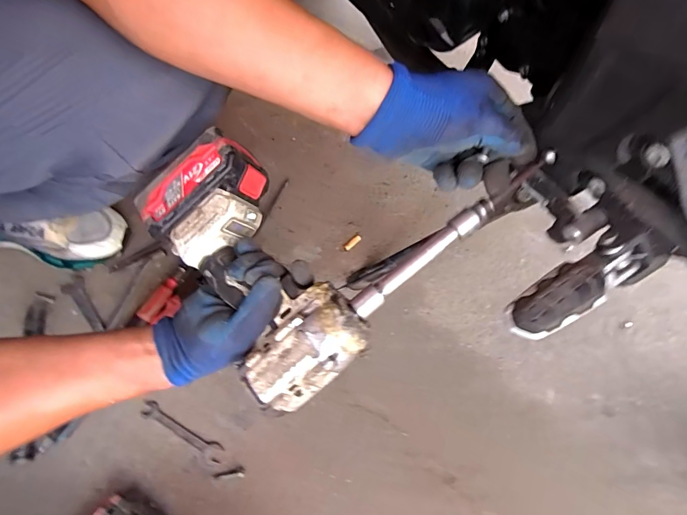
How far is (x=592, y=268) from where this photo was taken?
0.998 feet

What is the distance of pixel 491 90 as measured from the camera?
0.957ft

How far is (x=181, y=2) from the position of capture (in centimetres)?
25.5

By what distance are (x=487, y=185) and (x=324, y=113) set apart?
14.8 cm

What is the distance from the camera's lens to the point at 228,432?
479 mm

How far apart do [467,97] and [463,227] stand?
0.335ft

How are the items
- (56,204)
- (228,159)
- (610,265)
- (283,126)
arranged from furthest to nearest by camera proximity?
1. (283,126)
2. (56,204)
3. (228,159)
4. (610,265)

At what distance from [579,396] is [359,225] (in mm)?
380

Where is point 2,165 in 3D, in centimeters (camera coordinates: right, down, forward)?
(-27.4, -7.4, 31.9)

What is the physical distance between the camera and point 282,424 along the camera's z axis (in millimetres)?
490

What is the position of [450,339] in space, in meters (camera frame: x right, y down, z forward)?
(0.147, 0.113, 0.547)

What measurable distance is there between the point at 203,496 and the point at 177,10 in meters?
0.471

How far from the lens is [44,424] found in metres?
0.306

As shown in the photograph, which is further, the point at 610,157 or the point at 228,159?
the point at 228,159

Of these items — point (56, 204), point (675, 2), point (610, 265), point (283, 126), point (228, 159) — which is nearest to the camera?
point (675, 2)

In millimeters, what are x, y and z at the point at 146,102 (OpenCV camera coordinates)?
(-160, -127, 323)

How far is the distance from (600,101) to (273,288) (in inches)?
10.44

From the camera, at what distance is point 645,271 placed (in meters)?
0.307

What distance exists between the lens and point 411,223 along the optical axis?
2.047 ft

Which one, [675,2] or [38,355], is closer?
[675,2]

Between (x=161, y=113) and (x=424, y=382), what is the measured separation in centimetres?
43.2

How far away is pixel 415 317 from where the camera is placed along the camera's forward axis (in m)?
0.557

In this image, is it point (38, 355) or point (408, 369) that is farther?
point (408, 369)
